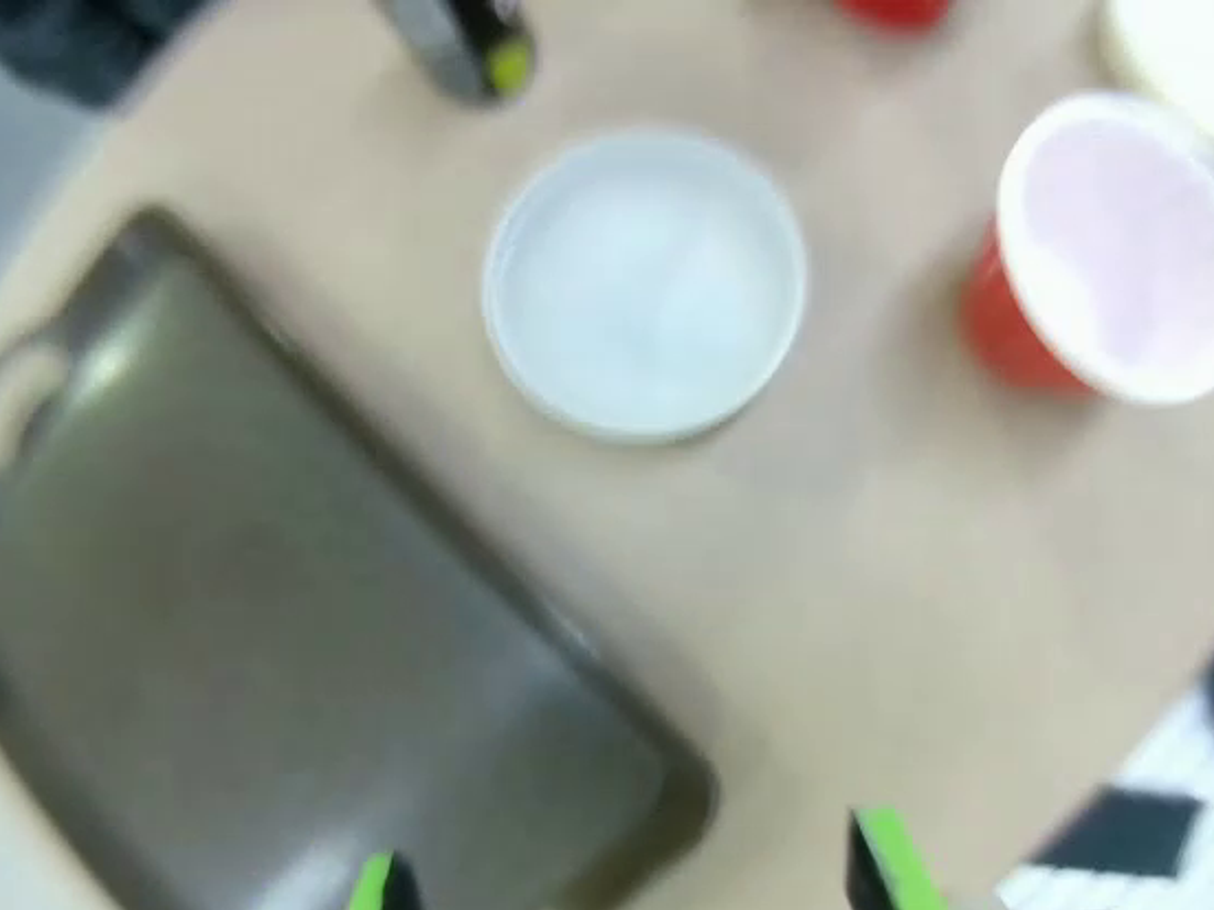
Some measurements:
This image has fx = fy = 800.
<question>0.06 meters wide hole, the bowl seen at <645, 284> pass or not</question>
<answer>nope</answer>
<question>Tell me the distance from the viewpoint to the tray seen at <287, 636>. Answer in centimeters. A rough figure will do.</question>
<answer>32</answer>
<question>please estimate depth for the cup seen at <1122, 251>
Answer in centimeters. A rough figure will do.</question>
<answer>21</answer>
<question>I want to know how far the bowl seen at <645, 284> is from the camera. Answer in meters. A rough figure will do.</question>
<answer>0.29</answer>
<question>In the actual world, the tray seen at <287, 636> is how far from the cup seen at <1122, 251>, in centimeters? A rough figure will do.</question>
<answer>35</answer>
